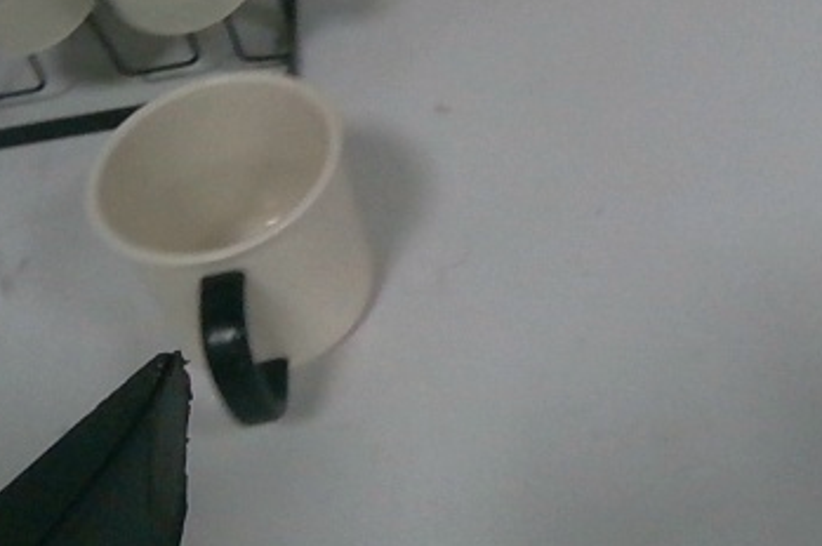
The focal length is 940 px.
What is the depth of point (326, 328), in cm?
36.9
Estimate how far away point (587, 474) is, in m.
0.34
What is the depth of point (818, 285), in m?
0.38
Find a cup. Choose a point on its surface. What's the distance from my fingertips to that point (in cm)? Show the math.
Where the fingertips would meet: at (532, 358), depth ≈ 10.0 cm
Cup: at (217, 189), depth ≈ 41.4 cm
Forward = object depth - fingertip depth = 41.4 - 10.0 = 31.4 cm
Right of the fingertips ≈ -11.4 cm
Down from the fingertips ≈ -0.4 cm
Total distance = √(forward² + right² + down²) = √(31.4² + (-11.4)² + (-0.4)²) = 33.4 cm
